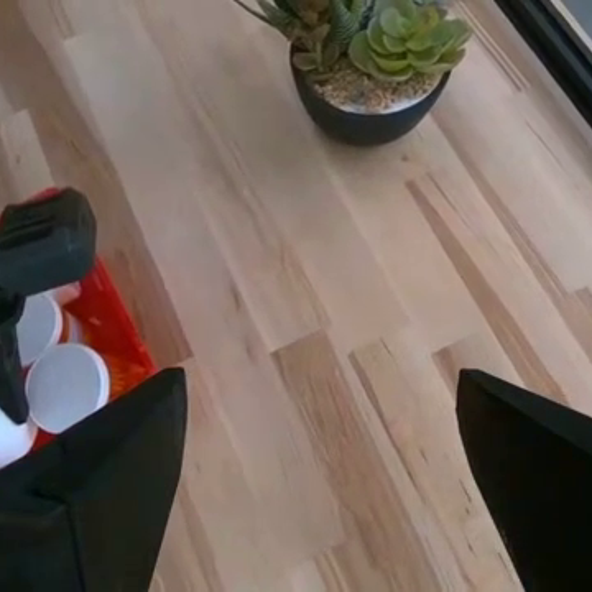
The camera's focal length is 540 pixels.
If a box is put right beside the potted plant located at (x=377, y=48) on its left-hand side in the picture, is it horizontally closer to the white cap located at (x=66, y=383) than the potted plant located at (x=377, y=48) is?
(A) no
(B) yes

B

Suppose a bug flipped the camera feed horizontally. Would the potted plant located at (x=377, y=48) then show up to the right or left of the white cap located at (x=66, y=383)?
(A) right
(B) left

B

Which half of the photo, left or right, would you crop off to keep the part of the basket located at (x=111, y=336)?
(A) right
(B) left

A

